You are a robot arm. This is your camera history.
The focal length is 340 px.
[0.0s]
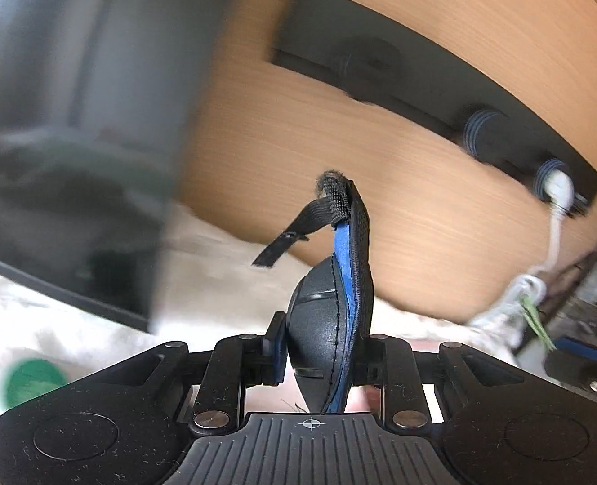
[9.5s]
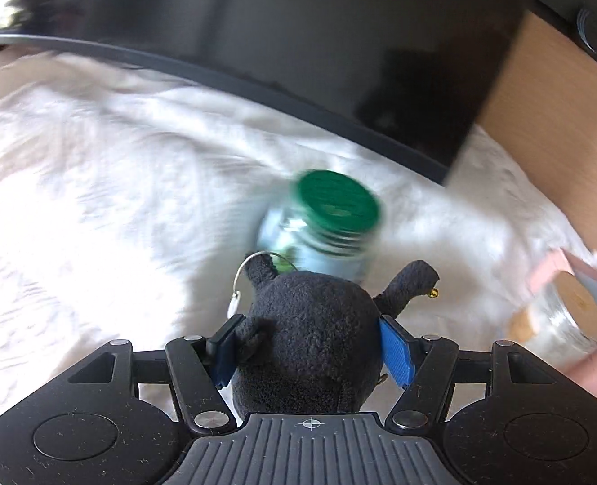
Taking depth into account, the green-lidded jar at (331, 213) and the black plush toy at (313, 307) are 0.096 metres apart.
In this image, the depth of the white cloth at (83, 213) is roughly 0.206 metres.
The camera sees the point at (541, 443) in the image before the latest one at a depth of 0.044 metres.
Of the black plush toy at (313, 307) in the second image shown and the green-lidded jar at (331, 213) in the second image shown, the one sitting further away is the green-lidded jar.
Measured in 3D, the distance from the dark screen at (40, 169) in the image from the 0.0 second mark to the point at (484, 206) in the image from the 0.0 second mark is 0.457 metres.
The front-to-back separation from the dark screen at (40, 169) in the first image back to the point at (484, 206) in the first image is 0.198 metres.
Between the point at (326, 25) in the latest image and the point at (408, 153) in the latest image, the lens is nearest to the point at (326, 25) in the latest image.
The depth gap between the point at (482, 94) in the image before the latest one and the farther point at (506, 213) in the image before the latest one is 0.104 metres.
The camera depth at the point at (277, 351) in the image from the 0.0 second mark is 0.106 metres.
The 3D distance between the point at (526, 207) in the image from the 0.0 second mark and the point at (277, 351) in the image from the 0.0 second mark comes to 0.422 metres.
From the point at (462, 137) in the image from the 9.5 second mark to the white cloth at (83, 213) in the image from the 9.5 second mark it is 0.307 metres.
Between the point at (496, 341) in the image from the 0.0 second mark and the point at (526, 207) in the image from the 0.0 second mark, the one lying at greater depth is the point at (496, 341) in the image from the 0.0 second mark.
